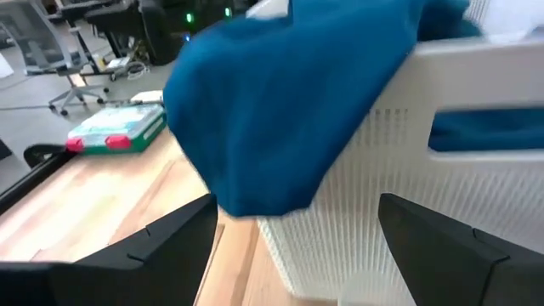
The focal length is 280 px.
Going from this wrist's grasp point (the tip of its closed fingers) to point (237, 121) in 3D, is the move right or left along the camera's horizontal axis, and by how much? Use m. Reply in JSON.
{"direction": "left", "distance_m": 0.025}

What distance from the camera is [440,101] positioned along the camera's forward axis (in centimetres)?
10.9

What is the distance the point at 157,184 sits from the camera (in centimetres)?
41.8

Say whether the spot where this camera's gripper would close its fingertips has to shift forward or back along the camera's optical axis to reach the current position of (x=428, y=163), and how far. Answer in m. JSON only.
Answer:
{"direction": "forward", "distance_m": 0.021}

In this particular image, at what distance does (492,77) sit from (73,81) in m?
4.623

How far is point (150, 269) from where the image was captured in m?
0.061

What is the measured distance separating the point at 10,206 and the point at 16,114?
411.5 cm

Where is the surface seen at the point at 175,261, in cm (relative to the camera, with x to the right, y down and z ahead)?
(-2.6, 2.8, 7.3)

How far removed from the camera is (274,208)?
113 millimetres

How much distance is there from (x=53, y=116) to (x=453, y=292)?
163.70 inches

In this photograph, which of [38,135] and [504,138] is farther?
[38,135]

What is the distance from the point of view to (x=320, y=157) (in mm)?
106

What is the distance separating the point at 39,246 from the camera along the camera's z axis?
1.130 ft

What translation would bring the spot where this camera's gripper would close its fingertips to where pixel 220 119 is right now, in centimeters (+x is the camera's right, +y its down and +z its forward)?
(-3.2, -3.4, 0.5)

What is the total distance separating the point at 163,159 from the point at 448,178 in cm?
43.7

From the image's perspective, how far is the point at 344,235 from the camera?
177 mm

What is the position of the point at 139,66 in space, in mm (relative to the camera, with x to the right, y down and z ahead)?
(-2054, -1358, 4171)

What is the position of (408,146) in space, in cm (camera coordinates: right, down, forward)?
(6.2, -0.4, 12.6)

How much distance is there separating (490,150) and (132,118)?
541 millimetres

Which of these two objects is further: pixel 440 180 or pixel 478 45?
pixel 440 180

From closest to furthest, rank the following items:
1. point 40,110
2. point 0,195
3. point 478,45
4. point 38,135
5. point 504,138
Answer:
point 478,45 → point 504,138 → point 0,195 → point 38,135 → point 40,110

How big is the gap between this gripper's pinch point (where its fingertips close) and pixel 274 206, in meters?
0.011

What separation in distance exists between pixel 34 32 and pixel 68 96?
0.816 metres

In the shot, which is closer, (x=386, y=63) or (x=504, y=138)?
(x=386, y=63)

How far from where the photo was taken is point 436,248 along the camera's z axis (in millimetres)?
74

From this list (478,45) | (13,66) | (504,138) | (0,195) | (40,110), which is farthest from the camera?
(13,66)

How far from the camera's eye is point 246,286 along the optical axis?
264 millimetres
